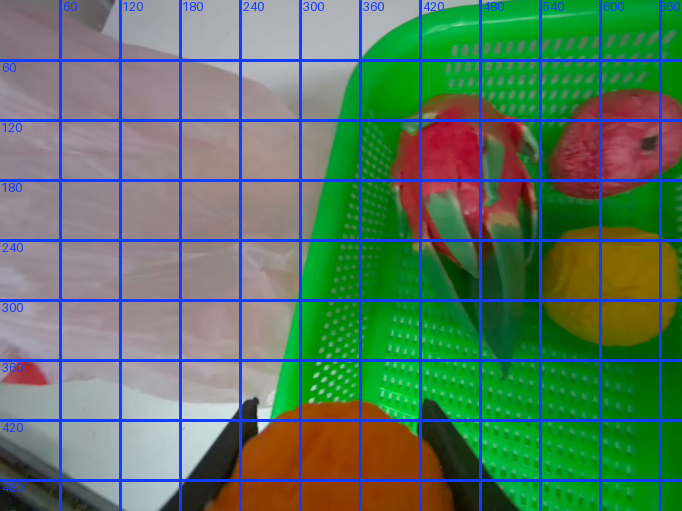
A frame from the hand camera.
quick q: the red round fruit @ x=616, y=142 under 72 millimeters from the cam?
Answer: No
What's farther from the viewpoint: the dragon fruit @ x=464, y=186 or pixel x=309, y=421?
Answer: dragon fruit @ x=464, y=186
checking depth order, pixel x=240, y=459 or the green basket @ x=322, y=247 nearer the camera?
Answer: pixel x=240, y=459
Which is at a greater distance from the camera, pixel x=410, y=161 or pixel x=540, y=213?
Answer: pixel x=540, y=213
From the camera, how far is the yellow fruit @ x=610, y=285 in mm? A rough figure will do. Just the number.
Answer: 161
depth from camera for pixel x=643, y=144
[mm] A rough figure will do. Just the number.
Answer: 171
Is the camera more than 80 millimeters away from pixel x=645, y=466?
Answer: Yes
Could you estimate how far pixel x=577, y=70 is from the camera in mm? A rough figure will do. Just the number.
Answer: 200
